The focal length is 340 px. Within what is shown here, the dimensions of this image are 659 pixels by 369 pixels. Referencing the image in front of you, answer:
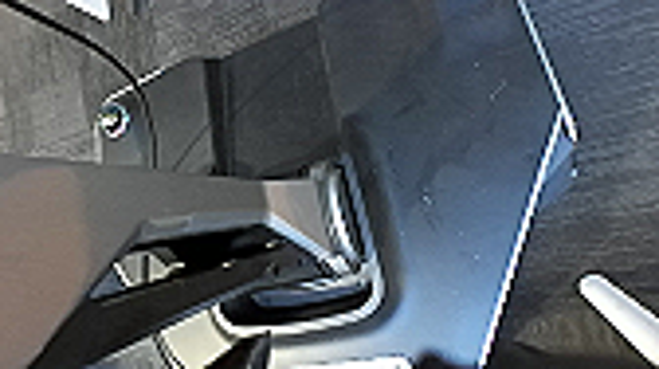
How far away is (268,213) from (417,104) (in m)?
0.25

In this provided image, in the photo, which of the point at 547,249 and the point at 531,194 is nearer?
the point at 531,194

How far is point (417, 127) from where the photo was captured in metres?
0.40

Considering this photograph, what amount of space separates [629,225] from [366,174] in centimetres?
48.8

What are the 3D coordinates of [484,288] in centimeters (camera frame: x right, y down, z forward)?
(17.0, 10.4, 35.2)

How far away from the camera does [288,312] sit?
1.462 feet

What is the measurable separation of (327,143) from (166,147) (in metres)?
0.26

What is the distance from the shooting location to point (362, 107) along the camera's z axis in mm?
428

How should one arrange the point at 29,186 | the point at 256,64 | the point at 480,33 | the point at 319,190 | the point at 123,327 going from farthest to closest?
the point at 256,64 > the point at 480,33 > the point at 319,190 > the point at 123,327 > the point at 29,186

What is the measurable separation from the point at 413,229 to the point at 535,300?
15.06 inches

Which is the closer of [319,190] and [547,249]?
[319,190]

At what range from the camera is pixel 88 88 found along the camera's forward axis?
3.096ft

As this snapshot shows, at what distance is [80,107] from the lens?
0.95 metres

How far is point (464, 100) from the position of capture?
387 mm

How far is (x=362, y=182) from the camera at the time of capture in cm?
41.3

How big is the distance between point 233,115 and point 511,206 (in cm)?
40.5

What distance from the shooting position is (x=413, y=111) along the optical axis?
40.5cm

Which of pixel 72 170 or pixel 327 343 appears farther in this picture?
pixel 327 343

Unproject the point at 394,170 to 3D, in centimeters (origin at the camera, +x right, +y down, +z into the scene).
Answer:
(8.7, -2.0, 40.2)

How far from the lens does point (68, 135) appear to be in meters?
0.96

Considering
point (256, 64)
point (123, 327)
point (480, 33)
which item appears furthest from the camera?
point (256, 64)

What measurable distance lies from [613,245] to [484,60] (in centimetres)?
43.0

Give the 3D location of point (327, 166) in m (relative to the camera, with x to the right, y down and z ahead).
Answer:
(0.008, -0.022, 0.363)
